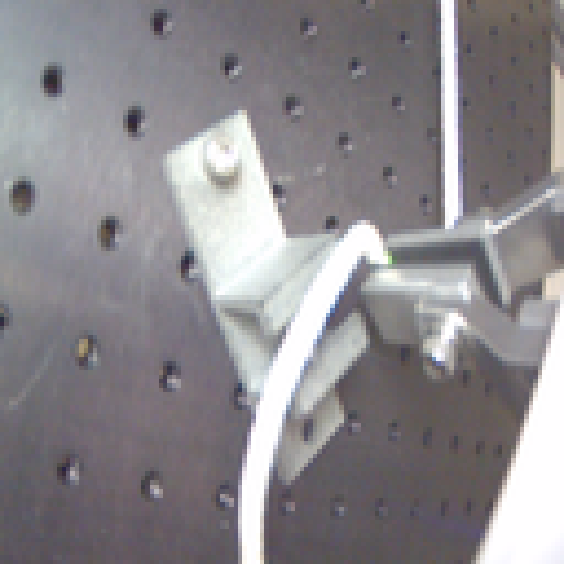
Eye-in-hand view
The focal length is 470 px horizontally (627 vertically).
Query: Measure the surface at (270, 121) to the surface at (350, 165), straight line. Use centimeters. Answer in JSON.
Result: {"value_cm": 3.5}
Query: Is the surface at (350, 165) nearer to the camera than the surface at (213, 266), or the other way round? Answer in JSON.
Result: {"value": "surface at (213, 266)"}
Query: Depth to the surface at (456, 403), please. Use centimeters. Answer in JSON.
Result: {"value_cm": 20.5}
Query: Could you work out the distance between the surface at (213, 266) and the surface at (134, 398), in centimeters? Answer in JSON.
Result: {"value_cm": 3.5}
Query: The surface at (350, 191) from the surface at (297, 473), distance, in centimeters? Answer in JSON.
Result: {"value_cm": 7.6}
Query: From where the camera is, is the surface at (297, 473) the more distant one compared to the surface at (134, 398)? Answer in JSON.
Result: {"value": true}
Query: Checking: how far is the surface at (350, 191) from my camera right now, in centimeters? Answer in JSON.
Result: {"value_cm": 16.4}
